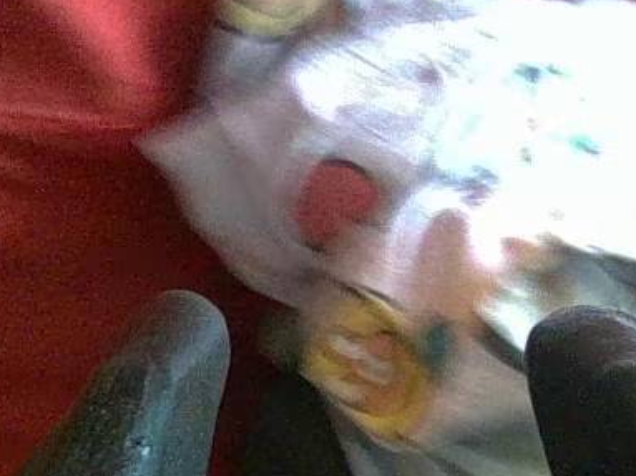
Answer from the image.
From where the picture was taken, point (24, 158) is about 0.34 m away.
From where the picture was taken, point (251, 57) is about 0.38 m away.
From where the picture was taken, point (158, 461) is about 0.06 m away.
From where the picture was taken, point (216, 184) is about 0.38 m away.
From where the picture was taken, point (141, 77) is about 0.35 m away.
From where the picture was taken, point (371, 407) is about 0.35 m away.
